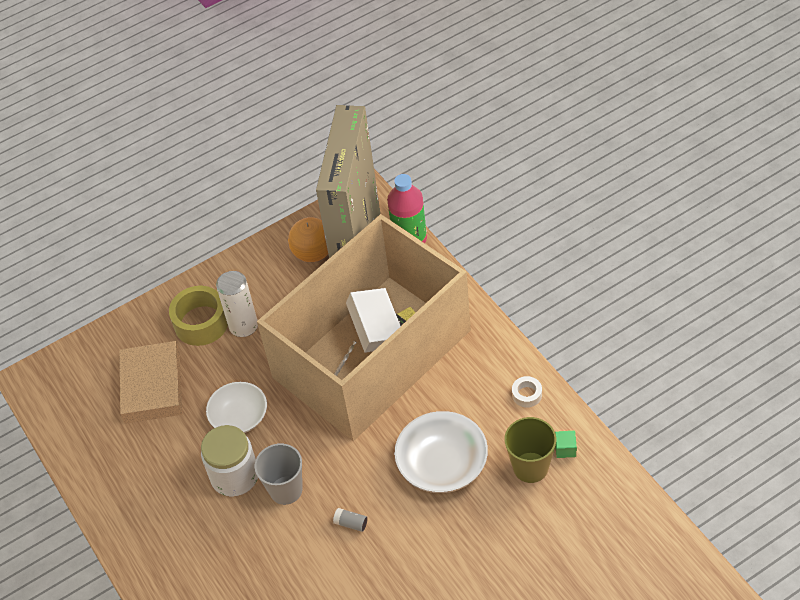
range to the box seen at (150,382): 8ft
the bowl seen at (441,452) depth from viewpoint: 8ft
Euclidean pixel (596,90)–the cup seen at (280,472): 7ft
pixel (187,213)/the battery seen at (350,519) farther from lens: Pixel (187,213)
